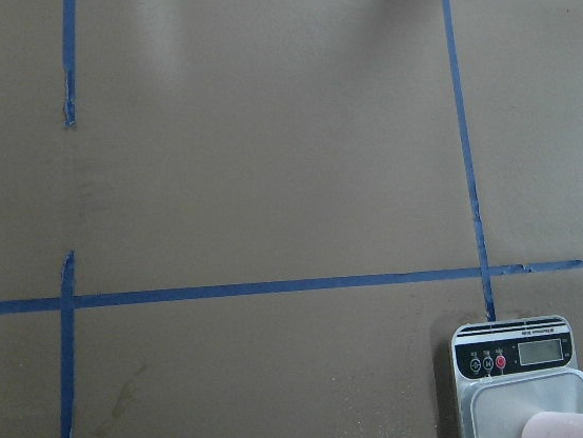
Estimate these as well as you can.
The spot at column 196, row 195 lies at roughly 0.442 metres from the camera.
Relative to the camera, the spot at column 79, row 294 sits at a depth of 0.402 metres.
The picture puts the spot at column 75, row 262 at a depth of 0.405 metres.
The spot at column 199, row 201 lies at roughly 0.441 metres from the camera.
